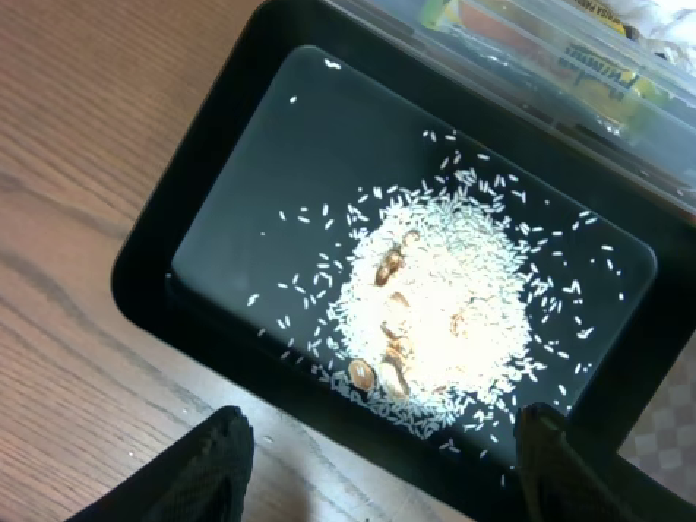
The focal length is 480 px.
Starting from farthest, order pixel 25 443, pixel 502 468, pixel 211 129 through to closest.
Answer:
pixel 25 443 > pixel 502 468 > pixel 211 129

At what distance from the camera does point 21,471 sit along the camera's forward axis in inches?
11.85

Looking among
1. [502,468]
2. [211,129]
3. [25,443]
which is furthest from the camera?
[25,443]

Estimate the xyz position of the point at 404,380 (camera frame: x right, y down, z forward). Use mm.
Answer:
(33, 70, 275)

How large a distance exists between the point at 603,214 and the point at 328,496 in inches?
9.17

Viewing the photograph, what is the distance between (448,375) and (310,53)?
20.0 cm

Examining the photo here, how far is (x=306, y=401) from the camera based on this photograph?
272 millimetres

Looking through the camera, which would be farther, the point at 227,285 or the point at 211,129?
the point at 227,285

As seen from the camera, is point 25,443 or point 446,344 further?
point 25,443

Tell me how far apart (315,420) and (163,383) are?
0.321 ft

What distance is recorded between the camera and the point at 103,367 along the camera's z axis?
0.962 feet

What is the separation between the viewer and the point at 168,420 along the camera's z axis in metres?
0.292

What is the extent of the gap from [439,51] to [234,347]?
0.201 m

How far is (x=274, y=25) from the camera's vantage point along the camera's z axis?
0.815ft

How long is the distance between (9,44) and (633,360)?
1.316 feet

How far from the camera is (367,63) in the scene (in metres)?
0.263

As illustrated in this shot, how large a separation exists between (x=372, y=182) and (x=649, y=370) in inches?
7.14

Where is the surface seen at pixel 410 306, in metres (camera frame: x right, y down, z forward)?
(0.036, 0.026, 0.271)

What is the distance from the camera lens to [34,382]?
29.7 centimetres

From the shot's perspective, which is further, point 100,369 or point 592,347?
point 100,369

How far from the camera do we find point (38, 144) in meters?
0.289

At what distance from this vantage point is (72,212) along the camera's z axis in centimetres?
29.0

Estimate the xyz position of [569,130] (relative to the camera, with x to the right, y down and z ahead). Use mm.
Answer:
(122, -72, 253)
